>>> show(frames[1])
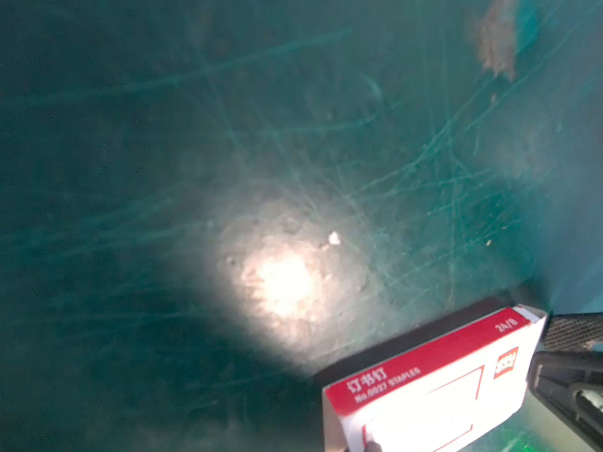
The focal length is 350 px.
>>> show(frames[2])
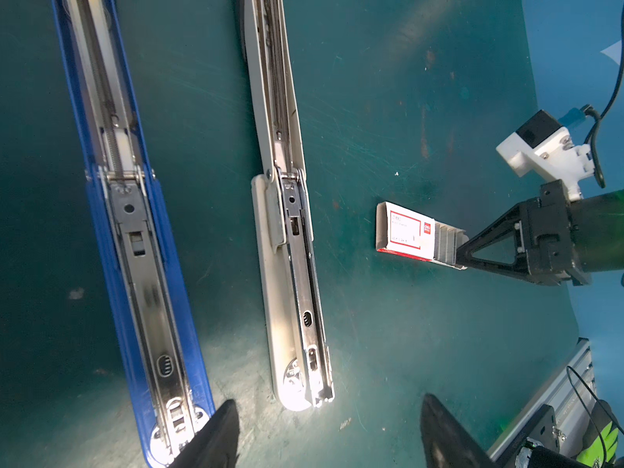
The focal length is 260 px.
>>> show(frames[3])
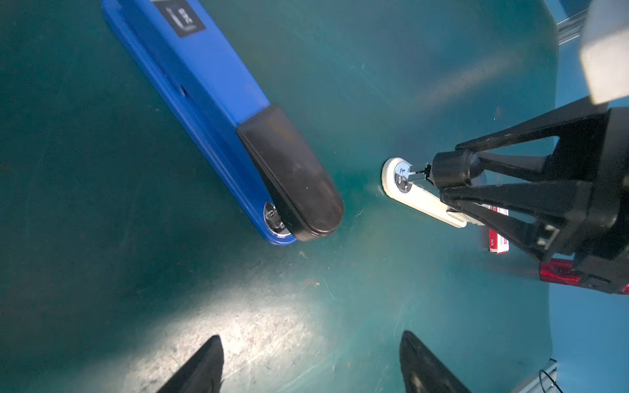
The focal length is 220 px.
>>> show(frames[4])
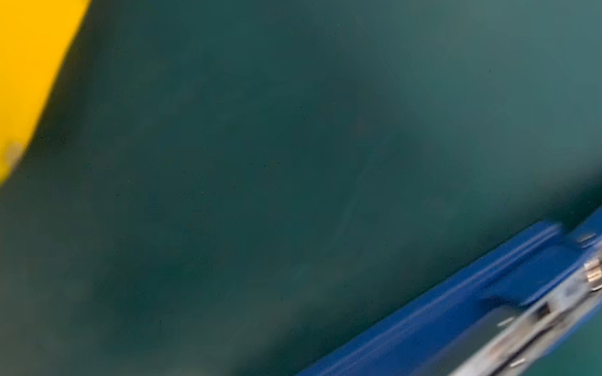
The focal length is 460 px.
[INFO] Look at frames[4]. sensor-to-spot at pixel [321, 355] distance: 6.2in.
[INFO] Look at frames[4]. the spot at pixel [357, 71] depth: 6.3in.
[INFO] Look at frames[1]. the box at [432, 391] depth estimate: 3.4in.
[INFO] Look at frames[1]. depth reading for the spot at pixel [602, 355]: 3.8in.
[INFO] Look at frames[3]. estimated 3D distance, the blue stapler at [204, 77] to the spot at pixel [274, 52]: 3.3in.
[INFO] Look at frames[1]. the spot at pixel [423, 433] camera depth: 3.6in.
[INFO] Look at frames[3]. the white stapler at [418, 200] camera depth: 8.6in.
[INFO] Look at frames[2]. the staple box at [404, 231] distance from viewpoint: 9.3in.
